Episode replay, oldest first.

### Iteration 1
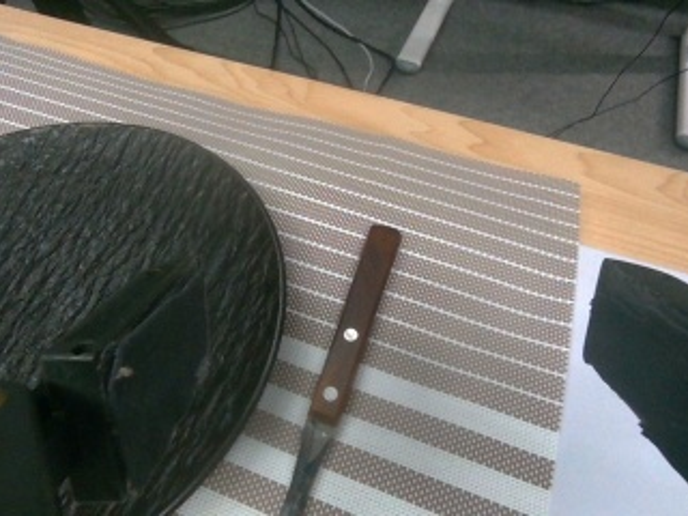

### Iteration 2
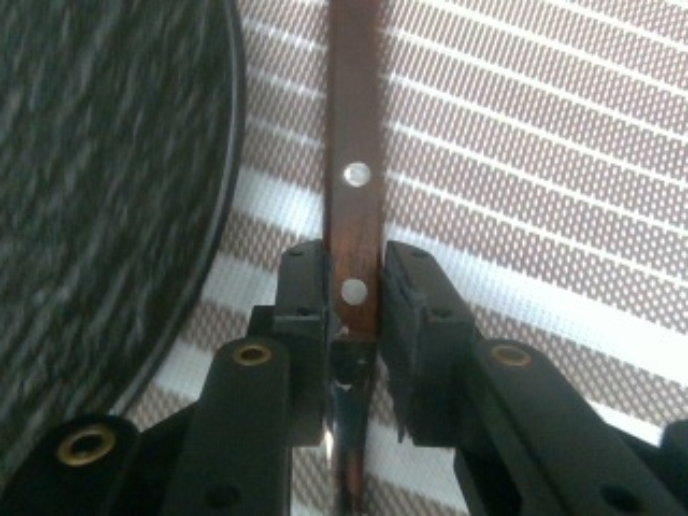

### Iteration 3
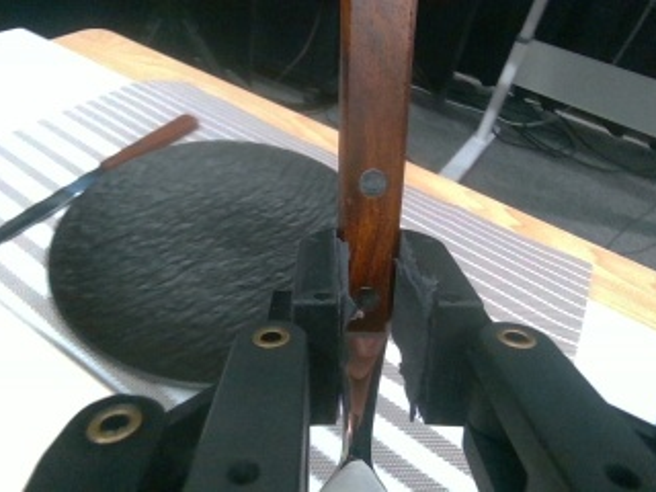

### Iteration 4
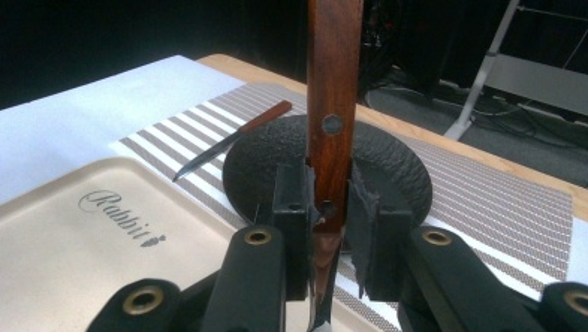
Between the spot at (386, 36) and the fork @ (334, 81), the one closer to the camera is the fork @ (334, 81).
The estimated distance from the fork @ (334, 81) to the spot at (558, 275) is 30.9 cm.
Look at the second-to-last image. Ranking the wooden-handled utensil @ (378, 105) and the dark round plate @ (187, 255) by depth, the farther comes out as the dark round plate.
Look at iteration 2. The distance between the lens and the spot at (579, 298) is 11.7 cm.
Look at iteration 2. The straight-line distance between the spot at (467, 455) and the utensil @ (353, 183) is 4.9 cm.
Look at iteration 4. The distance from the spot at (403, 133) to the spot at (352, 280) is 27.6 cm.
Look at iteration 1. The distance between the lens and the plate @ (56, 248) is 22.1 cm.
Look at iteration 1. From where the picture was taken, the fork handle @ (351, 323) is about 20.6 cm away.
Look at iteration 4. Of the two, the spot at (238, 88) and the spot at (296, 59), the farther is the spot at (296, 59).
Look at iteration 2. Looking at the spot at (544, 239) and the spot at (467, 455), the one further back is the spot at (544, 239).
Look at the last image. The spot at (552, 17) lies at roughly 142.2 cm from the camera.
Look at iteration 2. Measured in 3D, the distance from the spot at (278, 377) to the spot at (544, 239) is 8.3 cm.
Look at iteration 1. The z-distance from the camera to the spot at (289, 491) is 17.6 cm.
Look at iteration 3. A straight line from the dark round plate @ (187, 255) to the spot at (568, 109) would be 195.9 cm long.
